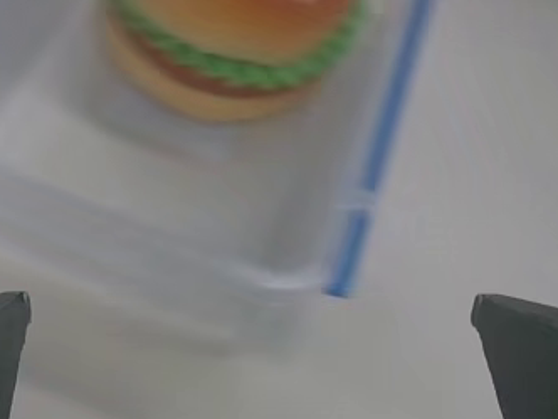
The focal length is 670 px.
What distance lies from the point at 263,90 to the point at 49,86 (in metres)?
0.07

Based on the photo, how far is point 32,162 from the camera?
209mm

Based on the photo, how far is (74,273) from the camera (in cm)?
19.2

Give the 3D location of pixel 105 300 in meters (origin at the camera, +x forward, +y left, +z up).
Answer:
(0.190, 0.051, -0.027)

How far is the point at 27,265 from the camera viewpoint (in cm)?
19.0

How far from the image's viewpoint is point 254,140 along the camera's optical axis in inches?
9.09

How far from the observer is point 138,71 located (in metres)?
0.23

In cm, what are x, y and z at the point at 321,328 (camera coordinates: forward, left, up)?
(19.7, -1.2, -3.6)

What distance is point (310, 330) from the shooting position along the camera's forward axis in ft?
0.64

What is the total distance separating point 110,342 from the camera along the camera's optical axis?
0.18m

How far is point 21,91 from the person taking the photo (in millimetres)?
222

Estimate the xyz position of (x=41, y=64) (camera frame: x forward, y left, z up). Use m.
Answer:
(0.230, 0.084, 0.051)

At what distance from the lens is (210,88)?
220 millimetres

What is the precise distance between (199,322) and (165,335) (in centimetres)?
1.1
